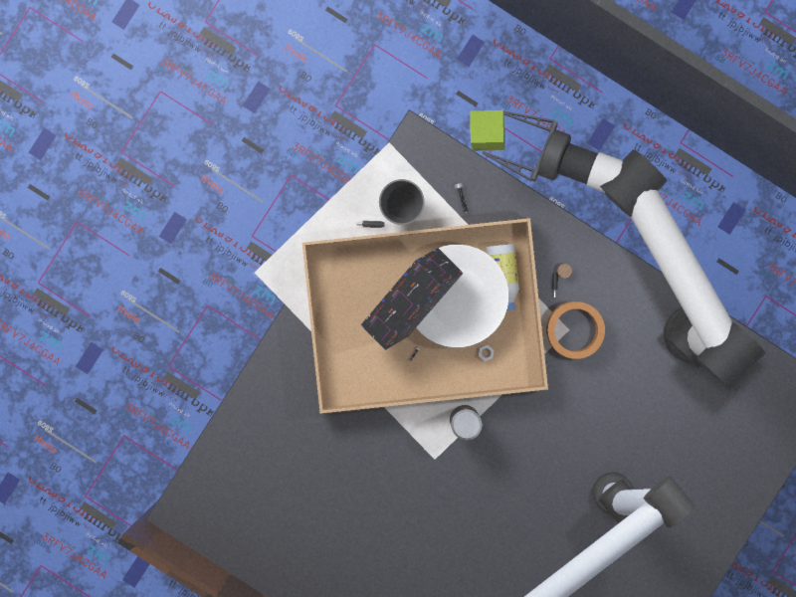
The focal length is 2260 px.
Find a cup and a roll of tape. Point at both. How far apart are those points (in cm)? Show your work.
Cup: at (401, 202), depth ≈ 400.1 cm
Roll of tape: at (597, 336), depth ≈ 396.0 cm
Offset in the image plane ≈ 41.8 cm
Depth offset = 400.1 − 396.0 = 4.1 cm
Total distance = √(offset in the image plane² + depth offset²) = √(41.8² + 4.1²) = 42.0 cm
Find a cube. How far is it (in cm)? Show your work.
Position in the image: (488, 130)
Opposite edges: (488, 110), (488, 149)
Apparent size = 149 − 110 = 39 px
True size ≈ 6.5 cm
Distance from the camera = focal length × true size / apparent size = 2260 × 6.5 / 39 = 376.7 cm
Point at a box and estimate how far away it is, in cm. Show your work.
Position in the image: (411, 298)
Opposite edges: (375, 339), (447, 257)
Apparent size = √((447 − 375)² + (339 − 257)²) = 109 px
True size ≈ 18.8 cm
Distance from the camera = focal length × true size / apparent size = 2260 × 18.8 / 109 = 389.8 cm
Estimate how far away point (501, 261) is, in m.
3.953
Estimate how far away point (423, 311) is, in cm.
387.4
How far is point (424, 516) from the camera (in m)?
4.016
